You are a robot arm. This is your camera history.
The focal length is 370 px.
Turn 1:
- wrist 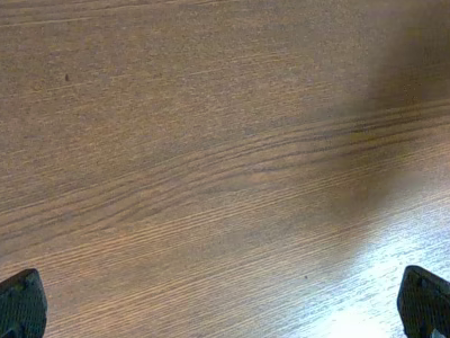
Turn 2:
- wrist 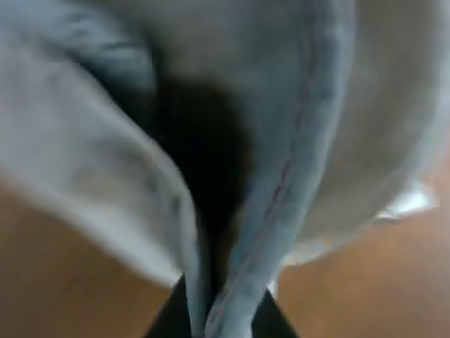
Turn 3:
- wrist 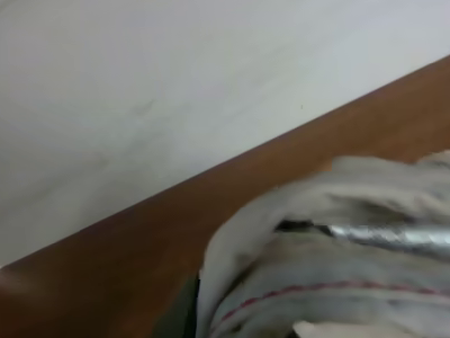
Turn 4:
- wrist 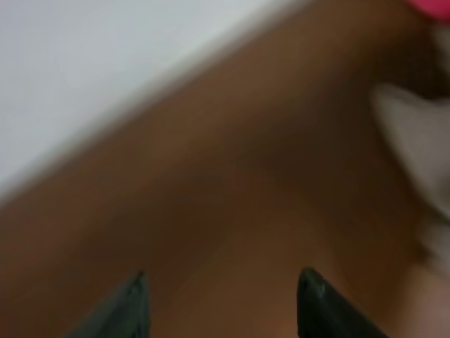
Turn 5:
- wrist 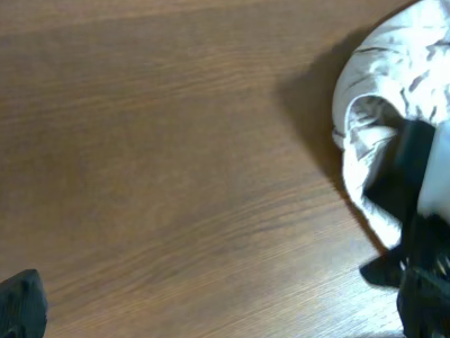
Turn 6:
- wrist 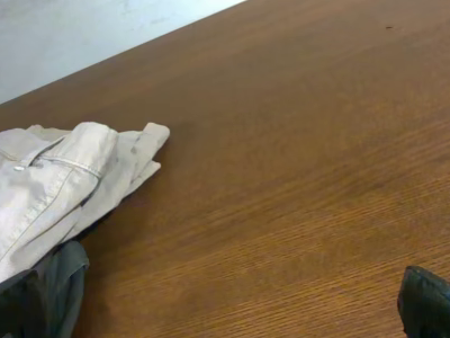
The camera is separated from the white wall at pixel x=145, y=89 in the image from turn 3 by 47 cm.
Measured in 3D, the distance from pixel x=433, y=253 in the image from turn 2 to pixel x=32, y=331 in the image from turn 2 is 40 cm.
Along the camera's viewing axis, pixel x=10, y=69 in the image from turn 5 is 35 cm out.
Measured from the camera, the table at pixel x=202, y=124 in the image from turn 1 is 32 cm away.
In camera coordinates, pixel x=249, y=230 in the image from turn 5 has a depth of 38 cm.
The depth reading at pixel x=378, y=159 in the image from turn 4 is 50 cm.
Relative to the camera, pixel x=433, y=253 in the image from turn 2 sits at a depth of 31 cm.
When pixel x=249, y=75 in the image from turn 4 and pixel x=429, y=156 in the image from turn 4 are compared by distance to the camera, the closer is pixel x=429, y=156 in the image from turn 4.
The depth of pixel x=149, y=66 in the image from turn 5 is 39 cm.
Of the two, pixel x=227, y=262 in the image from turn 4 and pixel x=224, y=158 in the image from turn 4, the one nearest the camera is pixel x=227, y=262 in the image from turn 4.
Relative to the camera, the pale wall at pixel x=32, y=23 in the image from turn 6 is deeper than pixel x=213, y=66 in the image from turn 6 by 8 cm.
